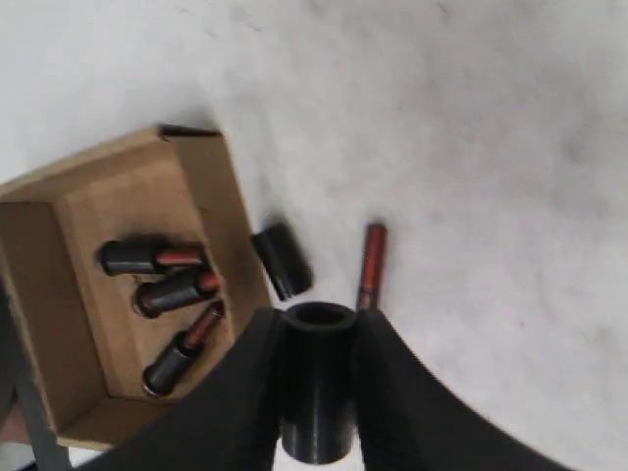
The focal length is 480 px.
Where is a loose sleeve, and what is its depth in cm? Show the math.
Pixel: (283, 261)
Endpoints: (266, 228), (299, 293)
Apparent size = sqrt((299 - 266)**2 + (293 - 228)**2) = 73 px
True size ~ 3.4 cm
Distance = focal length * true size / apparent size = 480 * 3.4 / 73 = 22.4 cm
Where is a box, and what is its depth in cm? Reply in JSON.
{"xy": [107, 211], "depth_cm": 29.0}
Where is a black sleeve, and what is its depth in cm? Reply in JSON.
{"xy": [316, 393], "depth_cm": 10.8}
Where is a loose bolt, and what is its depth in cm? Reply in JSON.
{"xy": [371, 265], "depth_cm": 20.9}
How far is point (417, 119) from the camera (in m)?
0.195
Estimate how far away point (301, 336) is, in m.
0.106
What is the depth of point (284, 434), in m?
0.115
